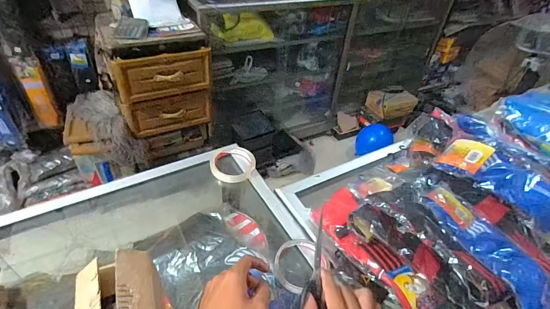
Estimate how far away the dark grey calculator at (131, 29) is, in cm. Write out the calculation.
Endpoints: (114, 28), (148, 28)
Actual size ~ 14.5 cm
Apparent size = 148 - 114 = 34 px
Focal length ~ 310 px
Depth = focal length * actual size / apparent size = 310 * 14.5 / 34 = 132.2 cm
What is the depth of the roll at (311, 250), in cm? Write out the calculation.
Endpoints: (277, 279), (314, 243)
Actual size ~ 8.2 cm
Apparent size = sqrt((314 - 277)**2 + (279 - 243)**2) = 52 px
Depth = focal length * actual size / apparent size = 310 * 8.2 / 52 = 48.9 cm
